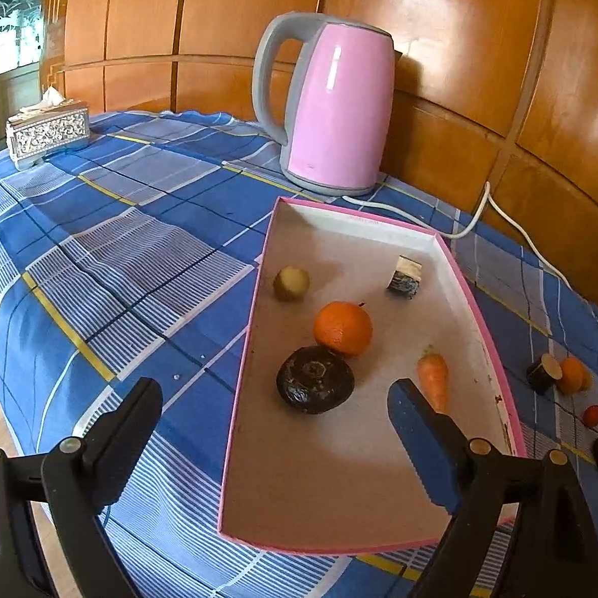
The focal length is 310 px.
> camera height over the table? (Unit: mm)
171 mm
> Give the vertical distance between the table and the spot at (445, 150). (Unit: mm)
85 mm
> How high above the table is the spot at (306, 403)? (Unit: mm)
18 mm
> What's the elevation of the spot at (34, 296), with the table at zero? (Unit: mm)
0 mm
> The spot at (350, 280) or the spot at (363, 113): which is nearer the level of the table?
the spot at (350, 280)
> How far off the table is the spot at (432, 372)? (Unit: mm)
17 mm
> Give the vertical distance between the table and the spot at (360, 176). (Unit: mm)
34 mm
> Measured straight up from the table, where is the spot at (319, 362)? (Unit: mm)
24 mm
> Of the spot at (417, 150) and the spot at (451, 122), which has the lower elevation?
the spot at (417, 150)
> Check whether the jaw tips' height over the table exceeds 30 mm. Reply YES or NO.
YES
